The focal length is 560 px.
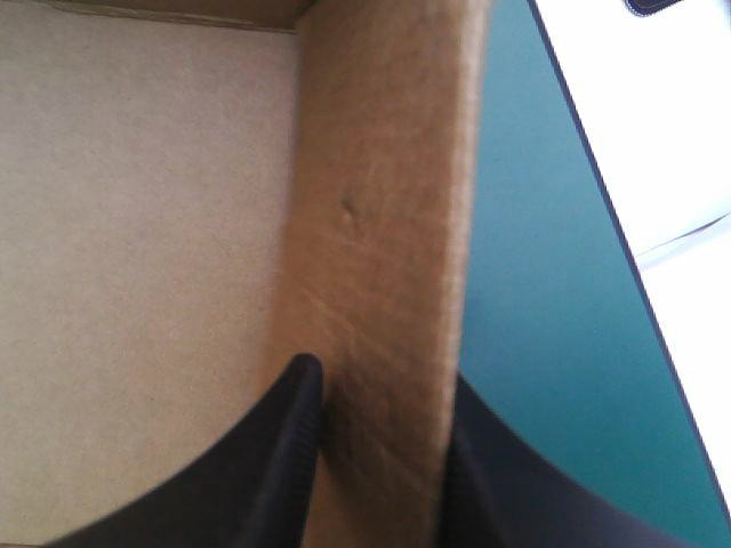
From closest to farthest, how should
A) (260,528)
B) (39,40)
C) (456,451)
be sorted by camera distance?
1. (260,528)
2. (456,451)
3. (39,40)

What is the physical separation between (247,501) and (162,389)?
0.434ft

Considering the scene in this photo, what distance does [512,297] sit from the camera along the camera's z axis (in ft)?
0.642

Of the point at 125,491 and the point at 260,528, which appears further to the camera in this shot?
the point at 125,491

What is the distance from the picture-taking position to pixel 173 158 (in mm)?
182

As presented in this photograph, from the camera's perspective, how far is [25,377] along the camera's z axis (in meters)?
0.185

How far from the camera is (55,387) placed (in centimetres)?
18.6

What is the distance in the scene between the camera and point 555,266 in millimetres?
196

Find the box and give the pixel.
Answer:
[382, 207]

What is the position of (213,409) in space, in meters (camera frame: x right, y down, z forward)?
(-0.051, 0.054, 0.190)

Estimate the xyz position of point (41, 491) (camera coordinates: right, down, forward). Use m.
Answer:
(-0.107, 0.081, 0.189)

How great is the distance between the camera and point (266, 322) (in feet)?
0.616

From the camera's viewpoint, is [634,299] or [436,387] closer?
[436,387]

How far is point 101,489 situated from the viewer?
0.190m

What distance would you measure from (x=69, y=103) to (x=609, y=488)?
0.738 feet

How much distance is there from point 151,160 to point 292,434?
123 millimetres

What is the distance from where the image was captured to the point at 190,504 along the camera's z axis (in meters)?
0.067

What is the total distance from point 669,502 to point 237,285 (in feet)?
0.568
